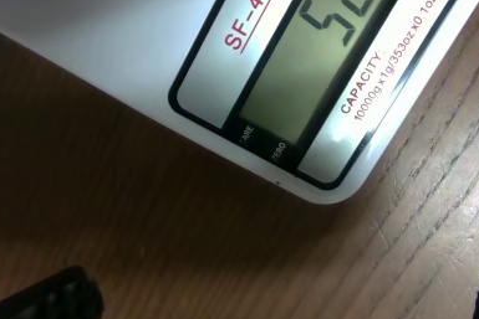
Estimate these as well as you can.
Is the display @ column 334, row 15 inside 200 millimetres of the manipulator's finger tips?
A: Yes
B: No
A
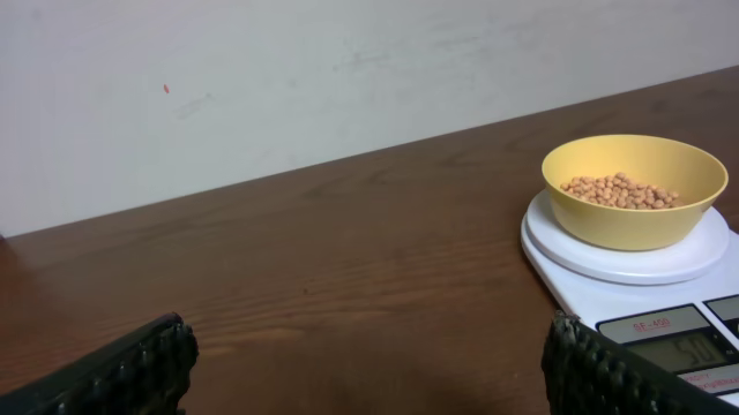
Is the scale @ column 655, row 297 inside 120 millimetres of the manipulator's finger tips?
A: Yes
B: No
B
